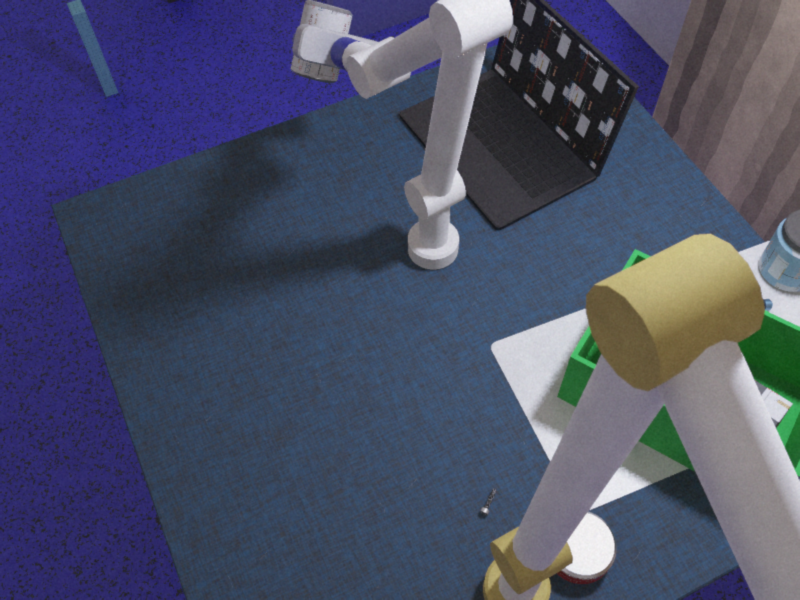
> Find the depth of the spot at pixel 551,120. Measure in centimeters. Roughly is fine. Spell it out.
one hundred forty-two centimetres
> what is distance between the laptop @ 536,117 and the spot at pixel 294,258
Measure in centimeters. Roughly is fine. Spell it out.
forty-nine centimetres
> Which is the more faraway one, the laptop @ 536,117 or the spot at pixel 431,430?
the laptop @ 536,117
